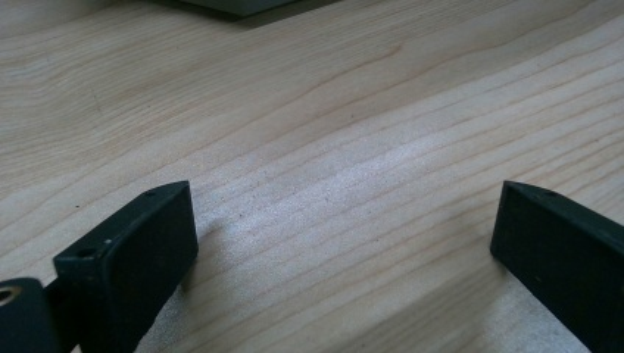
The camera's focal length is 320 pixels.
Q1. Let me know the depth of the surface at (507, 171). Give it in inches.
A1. 4.4 in, roughly.

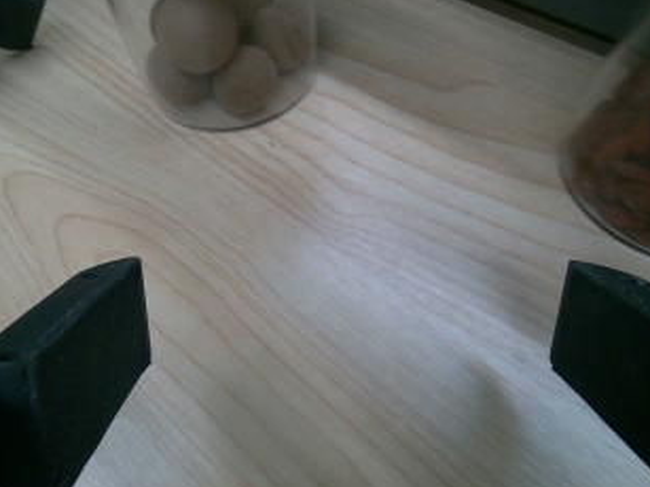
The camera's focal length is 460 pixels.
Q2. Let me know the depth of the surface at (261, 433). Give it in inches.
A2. 4.3 in, roughly.

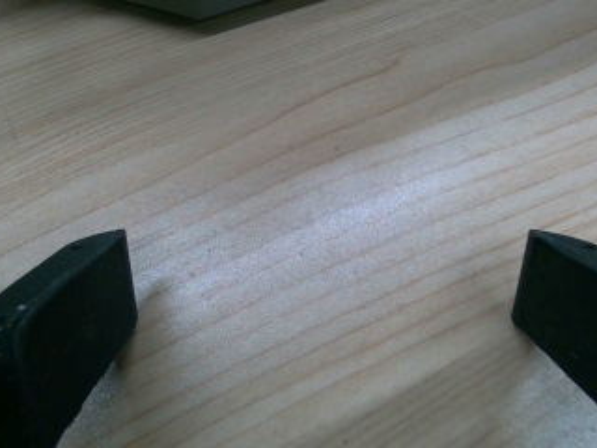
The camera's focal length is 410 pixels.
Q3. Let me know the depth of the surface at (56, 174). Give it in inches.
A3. 4.5 in, roughly.

